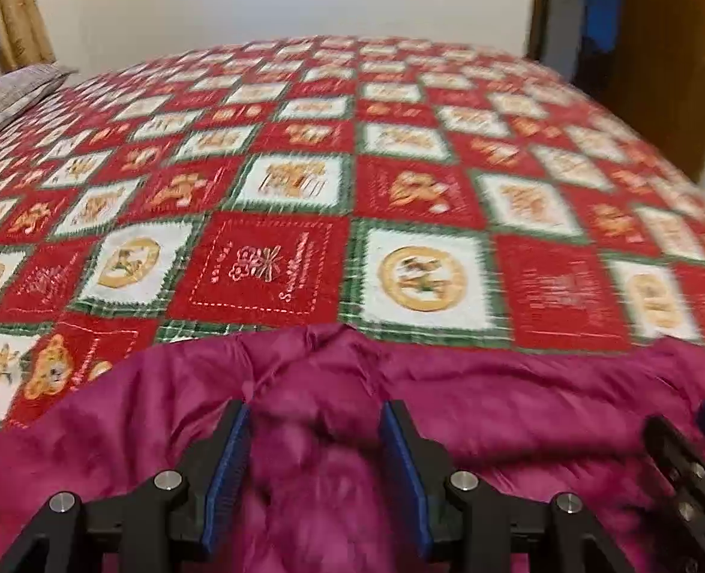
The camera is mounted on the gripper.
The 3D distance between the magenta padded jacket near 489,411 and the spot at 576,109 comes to 62.8 centimetres.
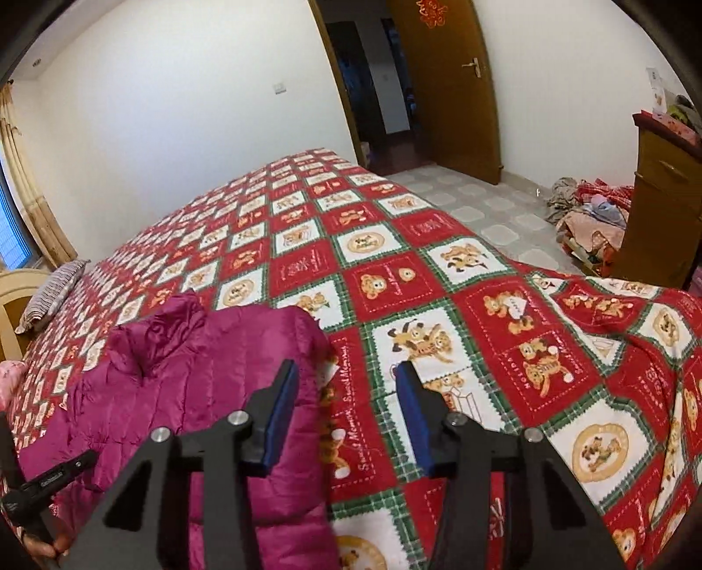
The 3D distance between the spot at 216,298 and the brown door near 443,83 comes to 231.9 centimetres.
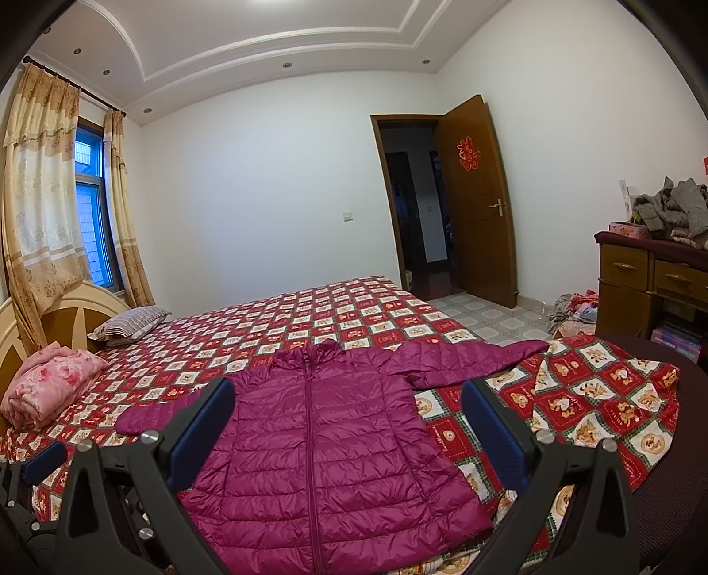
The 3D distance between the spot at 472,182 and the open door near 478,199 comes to 18.9 centimetres.
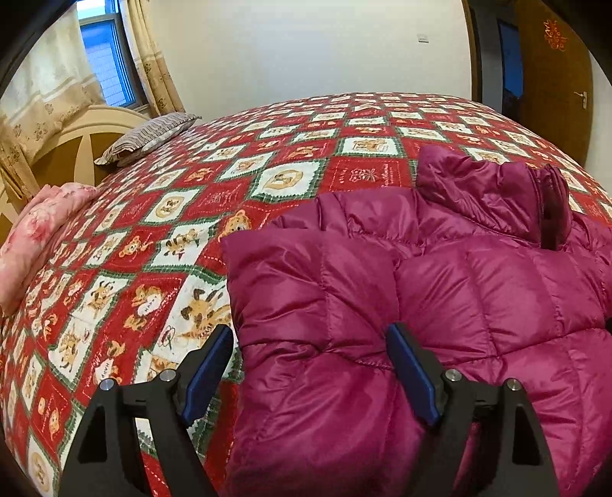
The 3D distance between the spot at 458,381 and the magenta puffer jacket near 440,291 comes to 5.8 centimetres.
